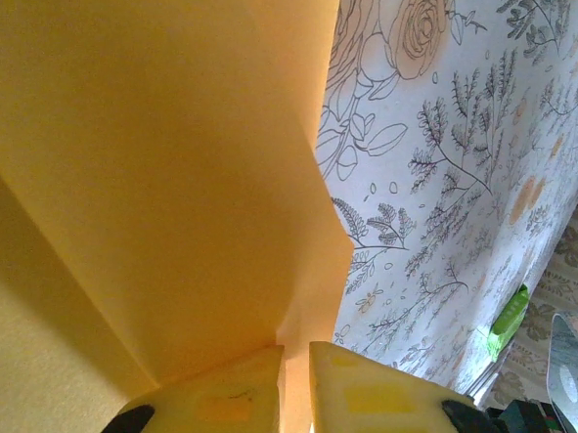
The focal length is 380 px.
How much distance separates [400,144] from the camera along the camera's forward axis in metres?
0.12

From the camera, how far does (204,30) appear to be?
56 millimetres

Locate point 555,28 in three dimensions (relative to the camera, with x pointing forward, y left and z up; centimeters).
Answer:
(18.2, -12.8, 9.0)

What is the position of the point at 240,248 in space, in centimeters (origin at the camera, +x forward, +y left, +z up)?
(7.5, 1.0, -0.6)

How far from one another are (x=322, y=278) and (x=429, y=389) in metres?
0.04

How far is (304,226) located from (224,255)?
20 millimetres

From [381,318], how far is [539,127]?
0.16 m

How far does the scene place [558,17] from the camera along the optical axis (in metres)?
0.18

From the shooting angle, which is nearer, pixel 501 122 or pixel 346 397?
pixel 346 397

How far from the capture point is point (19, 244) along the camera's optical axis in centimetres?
5.2

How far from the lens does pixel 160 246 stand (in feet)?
0.21

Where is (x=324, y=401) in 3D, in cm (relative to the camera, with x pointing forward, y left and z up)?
(6.4, -0.6, -3.1)

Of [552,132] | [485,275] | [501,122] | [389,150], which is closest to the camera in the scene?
[389,150]

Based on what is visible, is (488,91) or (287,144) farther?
(488,91)

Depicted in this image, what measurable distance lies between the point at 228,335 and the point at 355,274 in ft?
0.21

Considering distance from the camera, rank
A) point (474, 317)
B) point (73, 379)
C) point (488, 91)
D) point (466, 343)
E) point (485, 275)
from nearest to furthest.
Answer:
point (73, 379) → point (488, 91) → point (485, 275) → point (474, 317) → point (466, 343)

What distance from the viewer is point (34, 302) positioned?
2.22 inches

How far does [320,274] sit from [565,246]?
0.66 meters

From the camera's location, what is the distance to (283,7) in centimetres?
6.5

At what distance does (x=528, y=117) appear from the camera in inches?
8.20

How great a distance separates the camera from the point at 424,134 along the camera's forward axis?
0.426 ft

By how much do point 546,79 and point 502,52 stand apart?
0.255 feet

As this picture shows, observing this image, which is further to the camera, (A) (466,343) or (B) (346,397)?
(A) (466,343)
